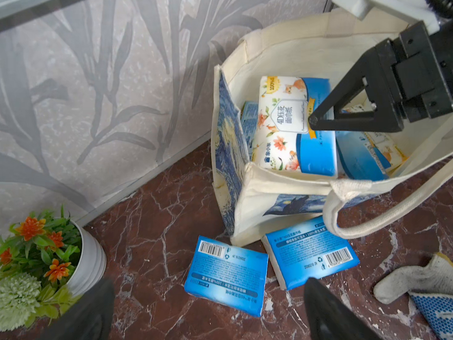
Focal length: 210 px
Operator: If the camera image were mistakenly flipped horizontally, would the cat-print tissue pack appear to the right or left of the gripper?
Robot: left
Operator: If I slice the image with a vertical cut through the gripper, which piece, left or right, would contain the cat-print tissue pack?
Robot: right
Operator: Which side of the photo is the cream canvas bag at 315,46 not on, right or left?
Robot: left
